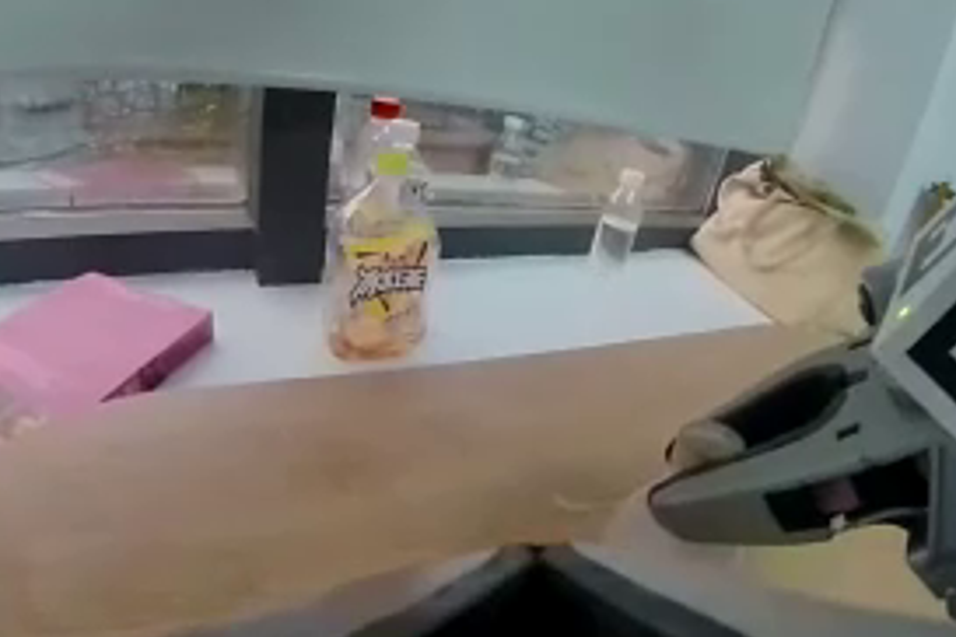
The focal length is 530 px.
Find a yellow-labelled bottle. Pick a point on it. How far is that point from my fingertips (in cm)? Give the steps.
Where the fingertips would meet: at (554, 530), depth ~ 11.0 cm
Yellow-labelled bottle: at (383, 253), depth ~ 46.0 cm
Forward = object depth - fingertip depth = 46.0 - 11.0 = 35.0 cm
Right of the fingertips ~ -12.7 cm
Down from the fingertips ~ -8.3 cm
Straight-line distance = sqrt(forward**2 + right**2 + down**2) = sqrt(35.0**2 + (-12.7)**2 + (-8.3)**2) = 38.1 cm
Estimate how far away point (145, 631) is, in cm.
19.2
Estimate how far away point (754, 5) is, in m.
0.734
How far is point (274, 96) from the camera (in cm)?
49.9
